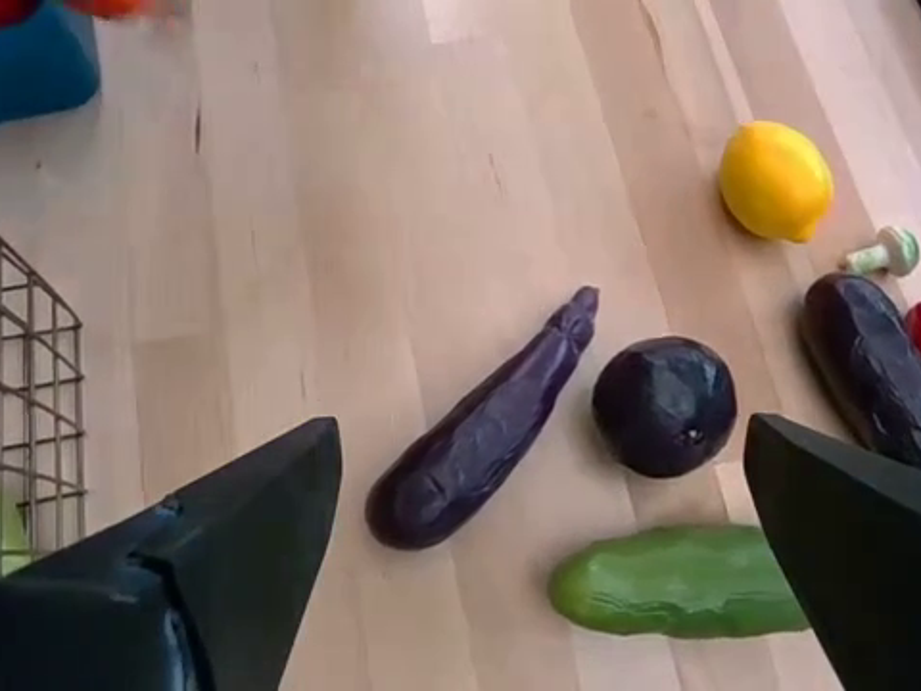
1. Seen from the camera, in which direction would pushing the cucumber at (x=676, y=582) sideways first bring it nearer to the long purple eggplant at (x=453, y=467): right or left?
left
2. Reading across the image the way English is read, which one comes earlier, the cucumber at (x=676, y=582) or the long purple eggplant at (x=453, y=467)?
the long purple eggplant
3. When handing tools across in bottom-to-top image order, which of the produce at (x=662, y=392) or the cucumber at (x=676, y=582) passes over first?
the cucumber
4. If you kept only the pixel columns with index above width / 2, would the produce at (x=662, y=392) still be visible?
yes
